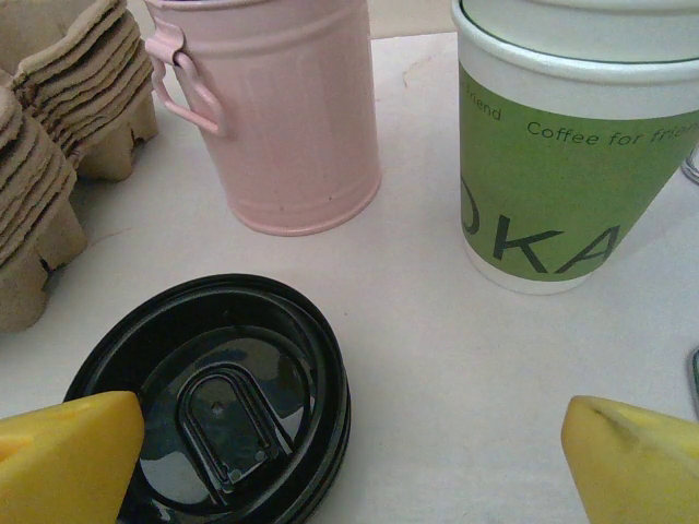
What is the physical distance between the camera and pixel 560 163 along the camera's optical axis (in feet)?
0.41

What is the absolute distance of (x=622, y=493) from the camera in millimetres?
76

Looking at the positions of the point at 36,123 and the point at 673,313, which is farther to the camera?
the point at 36,123

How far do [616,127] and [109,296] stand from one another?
0.736 feet

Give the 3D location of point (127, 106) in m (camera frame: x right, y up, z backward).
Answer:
(-0.128, 0.091, -0.247)

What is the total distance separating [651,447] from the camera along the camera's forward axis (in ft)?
0.23

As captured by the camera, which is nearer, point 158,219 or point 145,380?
point 145,380

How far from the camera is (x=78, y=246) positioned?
0.23 metres

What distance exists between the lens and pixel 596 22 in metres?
0.09

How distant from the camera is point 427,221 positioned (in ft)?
0.73

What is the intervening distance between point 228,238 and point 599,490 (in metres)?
0.20

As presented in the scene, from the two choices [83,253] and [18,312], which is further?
[83,253]

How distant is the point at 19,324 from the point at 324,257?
150 mm

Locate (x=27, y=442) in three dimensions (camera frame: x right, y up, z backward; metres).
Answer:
(-0.053, -0.030, -0.070)

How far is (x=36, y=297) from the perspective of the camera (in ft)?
0.68

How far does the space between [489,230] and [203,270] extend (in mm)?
141

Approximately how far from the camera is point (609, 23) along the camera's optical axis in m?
0.09

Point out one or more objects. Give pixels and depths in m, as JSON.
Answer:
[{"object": "takeout coffee", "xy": [568, 175], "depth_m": 0.129}]
